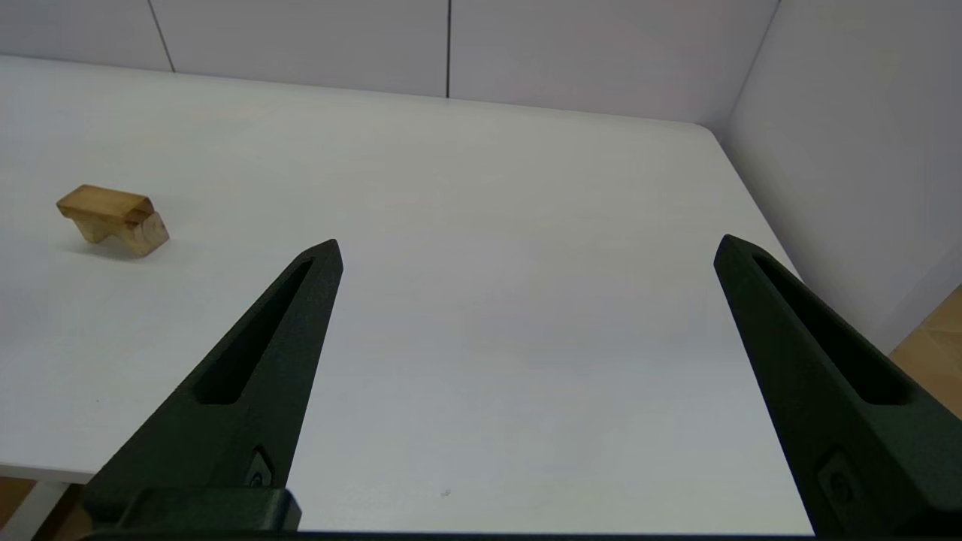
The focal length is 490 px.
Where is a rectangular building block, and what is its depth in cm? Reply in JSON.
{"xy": [106, 201], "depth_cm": 37.7}
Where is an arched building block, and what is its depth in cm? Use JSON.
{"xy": [143, 232], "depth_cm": 38.2}
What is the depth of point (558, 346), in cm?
34.7
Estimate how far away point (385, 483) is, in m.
0.27
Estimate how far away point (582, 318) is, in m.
0.37
